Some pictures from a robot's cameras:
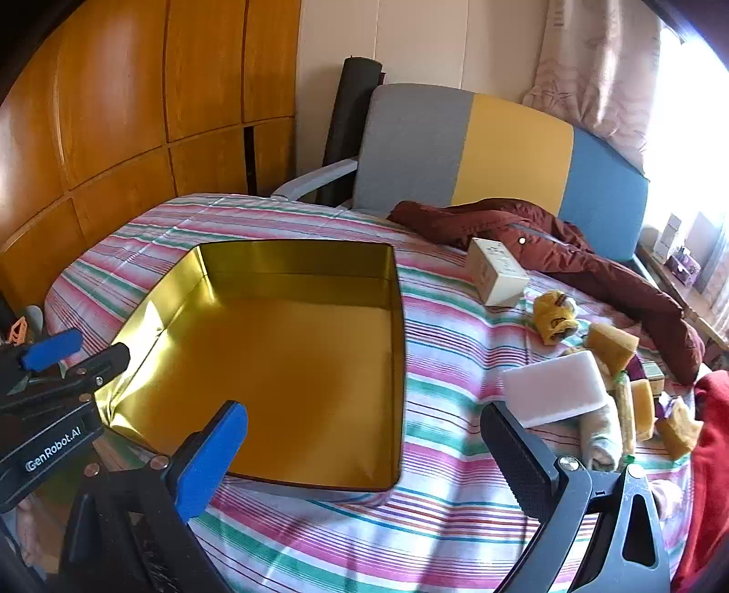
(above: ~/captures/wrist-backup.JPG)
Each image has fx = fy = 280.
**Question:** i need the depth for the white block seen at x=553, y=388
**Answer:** 8 inches

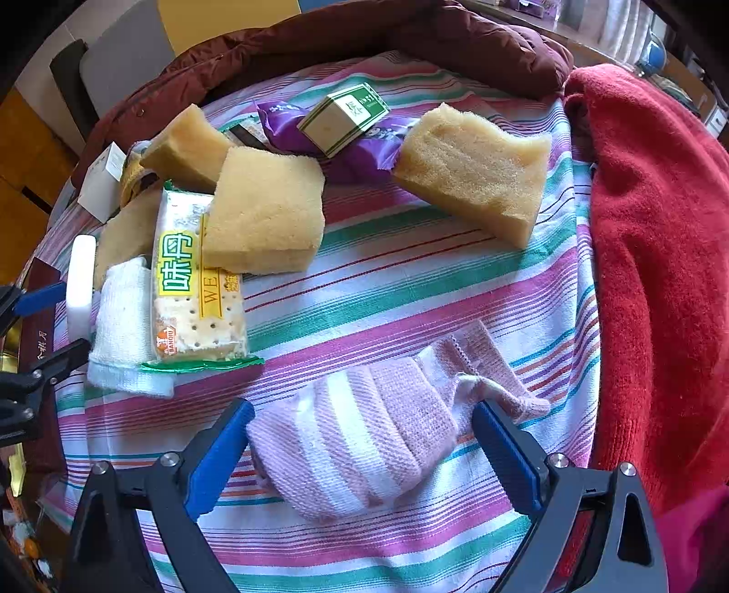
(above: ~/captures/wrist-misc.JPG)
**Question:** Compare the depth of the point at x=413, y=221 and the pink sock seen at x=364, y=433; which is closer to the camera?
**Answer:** the pink sock seen at x=364, y=433

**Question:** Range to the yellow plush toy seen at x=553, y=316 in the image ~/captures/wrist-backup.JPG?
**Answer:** 11 inches

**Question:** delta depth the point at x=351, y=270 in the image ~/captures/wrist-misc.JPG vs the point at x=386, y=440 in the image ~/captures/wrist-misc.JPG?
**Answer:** 2 inches

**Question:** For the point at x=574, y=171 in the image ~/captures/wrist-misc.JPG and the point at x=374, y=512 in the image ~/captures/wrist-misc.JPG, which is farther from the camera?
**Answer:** the point at x=574, y=171 in the image ~/captures/wrist-misc.JPG

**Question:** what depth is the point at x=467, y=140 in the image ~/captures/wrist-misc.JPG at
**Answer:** 4 inches

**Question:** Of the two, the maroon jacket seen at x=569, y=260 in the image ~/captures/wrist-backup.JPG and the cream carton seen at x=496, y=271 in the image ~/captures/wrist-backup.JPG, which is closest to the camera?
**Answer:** the cream carton

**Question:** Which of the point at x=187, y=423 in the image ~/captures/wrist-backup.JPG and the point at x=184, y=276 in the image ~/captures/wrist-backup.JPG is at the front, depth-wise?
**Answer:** the point at x=187, y=423 in the image ~/captures/wrist-backup.JPG

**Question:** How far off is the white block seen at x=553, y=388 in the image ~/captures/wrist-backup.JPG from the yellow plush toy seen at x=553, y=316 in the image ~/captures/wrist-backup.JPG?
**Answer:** 5 inches

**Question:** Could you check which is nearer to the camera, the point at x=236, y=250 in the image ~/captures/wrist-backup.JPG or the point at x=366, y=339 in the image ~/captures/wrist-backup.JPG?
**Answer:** the point at x=366, y=339 in the image ~/captures/wrist-backup.JPG

